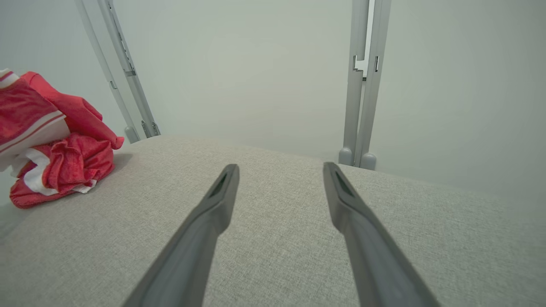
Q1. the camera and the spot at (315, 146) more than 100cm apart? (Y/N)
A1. N

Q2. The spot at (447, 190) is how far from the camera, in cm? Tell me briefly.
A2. The depth of the spot at (447, 190) is 28.2cm.

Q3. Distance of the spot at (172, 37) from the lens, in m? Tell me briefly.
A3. The spot at (172, 37) is at a depth of 0.801m.

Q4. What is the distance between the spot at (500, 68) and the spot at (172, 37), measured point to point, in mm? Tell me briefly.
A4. The spot at (500, 68) and the spot at (172, 37) are 972mm apart.

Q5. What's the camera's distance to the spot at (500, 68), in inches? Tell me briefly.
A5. Seen from the camera, the spot at (500, 68) lies at a depth of 15.4in.

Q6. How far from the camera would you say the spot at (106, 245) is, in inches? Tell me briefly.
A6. The camera is separated from the spot at (106, 245) by 9.4in.

